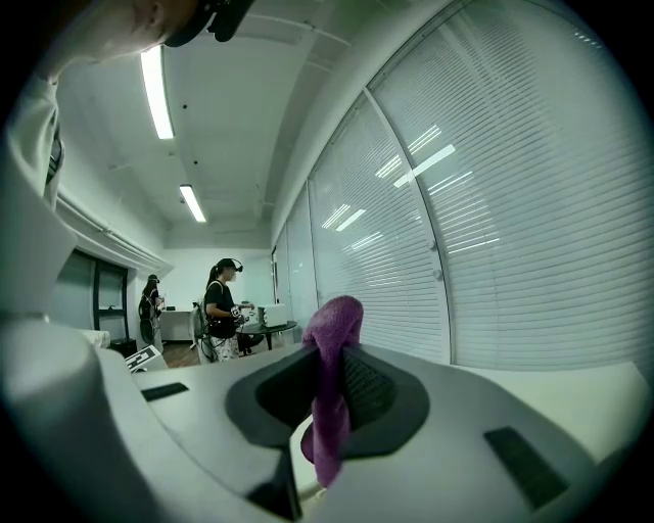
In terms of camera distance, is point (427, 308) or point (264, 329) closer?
point (427, 308)

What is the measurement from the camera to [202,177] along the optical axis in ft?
7.452

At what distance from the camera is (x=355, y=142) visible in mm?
880

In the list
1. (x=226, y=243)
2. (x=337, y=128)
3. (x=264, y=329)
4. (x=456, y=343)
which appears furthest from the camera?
(x=226, y=243)

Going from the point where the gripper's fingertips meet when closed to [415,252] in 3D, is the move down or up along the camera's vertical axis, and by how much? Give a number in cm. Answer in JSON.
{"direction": "up", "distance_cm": 9.8}

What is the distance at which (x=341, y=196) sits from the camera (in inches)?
40.99

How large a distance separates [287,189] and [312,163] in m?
1.128

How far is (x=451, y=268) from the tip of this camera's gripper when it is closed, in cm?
54.5

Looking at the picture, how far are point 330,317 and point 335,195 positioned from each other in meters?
1.160

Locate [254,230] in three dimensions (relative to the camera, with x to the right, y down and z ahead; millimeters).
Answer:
(-2167, -1000, 4257)

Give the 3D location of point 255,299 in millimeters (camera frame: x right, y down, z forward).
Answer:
(-1940, 961, 3868)

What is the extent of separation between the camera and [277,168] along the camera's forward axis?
8.616 feet

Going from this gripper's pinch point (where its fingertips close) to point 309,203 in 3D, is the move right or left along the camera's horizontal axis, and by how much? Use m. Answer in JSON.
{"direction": "left", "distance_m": 0.199}

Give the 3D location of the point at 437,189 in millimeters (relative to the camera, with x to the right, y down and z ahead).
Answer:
(402, -274, 464)

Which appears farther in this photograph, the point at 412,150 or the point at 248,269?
the point at 248,269

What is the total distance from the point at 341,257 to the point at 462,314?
0.766m

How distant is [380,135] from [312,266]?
118.7 cm

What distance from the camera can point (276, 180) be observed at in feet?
9.679

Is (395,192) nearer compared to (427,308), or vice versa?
(427,308)

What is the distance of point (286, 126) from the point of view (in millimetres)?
1825

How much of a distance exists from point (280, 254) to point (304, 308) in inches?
65.84

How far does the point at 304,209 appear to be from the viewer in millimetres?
1741

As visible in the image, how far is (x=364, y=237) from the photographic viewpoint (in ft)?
2.751

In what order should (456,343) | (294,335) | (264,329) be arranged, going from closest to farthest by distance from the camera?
(456,343)
(264,329)
(294,335)

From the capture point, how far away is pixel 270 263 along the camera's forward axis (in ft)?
13.980

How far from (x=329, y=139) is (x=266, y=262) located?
3.713 meters

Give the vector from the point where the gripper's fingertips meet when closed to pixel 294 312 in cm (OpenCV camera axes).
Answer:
(-47.1, 63.5, 202.2)
